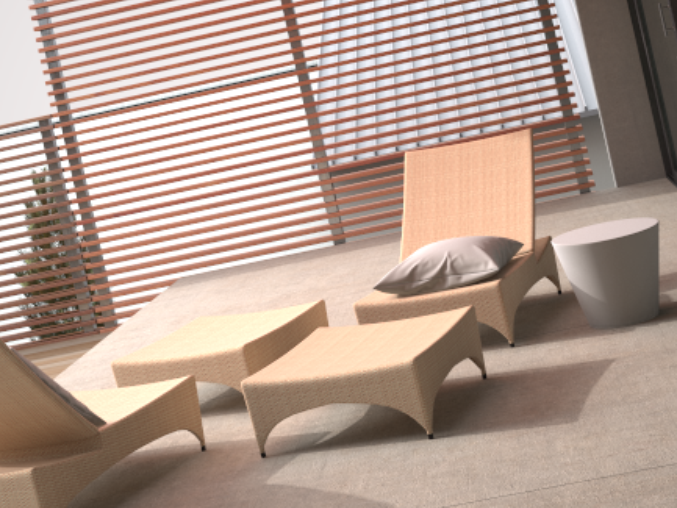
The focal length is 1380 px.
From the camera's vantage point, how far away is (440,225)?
6941 mm

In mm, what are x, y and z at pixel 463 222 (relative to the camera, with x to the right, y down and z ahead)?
(620, -157, 6892)

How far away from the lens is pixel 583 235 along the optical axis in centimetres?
611

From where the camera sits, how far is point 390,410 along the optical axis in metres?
5.55

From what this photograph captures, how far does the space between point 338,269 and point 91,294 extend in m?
3.16

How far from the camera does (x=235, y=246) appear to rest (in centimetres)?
1070

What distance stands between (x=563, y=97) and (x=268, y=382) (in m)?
5.61

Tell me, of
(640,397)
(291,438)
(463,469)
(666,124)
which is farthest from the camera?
(666,124)

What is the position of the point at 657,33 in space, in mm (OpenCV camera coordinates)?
(2044, -1399, 8710)

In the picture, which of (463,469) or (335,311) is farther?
(335,311)

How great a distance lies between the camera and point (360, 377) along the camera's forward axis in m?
5.06

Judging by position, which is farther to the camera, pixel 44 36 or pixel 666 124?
pixel 44 36

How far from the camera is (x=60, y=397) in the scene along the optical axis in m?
4.86

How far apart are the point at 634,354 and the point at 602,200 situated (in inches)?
170

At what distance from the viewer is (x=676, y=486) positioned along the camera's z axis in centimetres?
403

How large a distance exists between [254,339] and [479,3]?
10.1 metres

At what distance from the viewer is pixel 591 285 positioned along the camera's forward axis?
5975mm

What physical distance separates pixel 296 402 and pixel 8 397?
1.03 meters

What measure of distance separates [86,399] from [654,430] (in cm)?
231

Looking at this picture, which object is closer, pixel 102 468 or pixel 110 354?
pixel 102 468

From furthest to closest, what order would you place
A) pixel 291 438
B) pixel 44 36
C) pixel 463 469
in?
1. pixel 44 36
2. pixel 291 438
3. pixel 463 469

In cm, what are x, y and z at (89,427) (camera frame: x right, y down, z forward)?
(-86, 59, 498)

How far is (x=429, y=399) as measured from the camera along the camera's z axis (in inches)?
199
